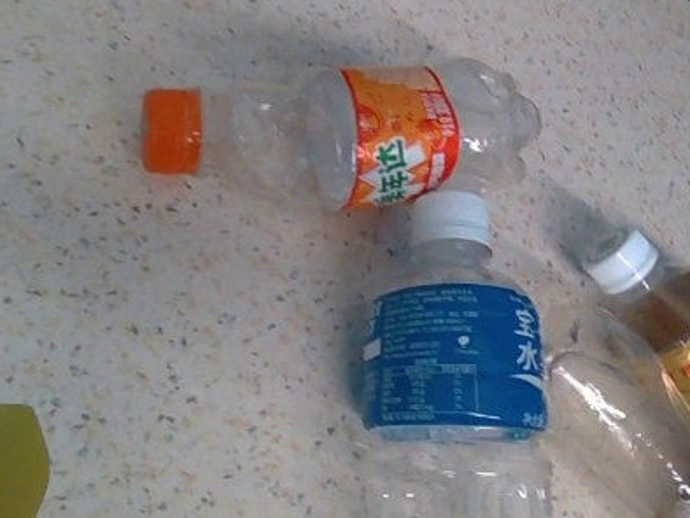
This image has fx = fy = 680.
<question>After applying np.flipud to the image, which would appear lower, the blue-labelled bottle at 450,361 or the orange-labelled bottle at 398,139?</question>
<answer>The orange-labelled bottle</answer>
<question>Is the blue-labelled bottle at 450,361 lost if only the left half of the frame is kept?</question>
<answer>Yes</answer>
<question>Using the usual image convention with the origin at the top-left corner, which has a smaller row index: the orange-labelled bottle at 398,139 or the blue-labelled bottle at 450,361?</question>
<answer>The orange-labelled bottle</answer>
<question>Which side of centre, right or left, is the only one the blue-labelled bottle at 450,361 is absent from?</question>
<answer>Left</answer>
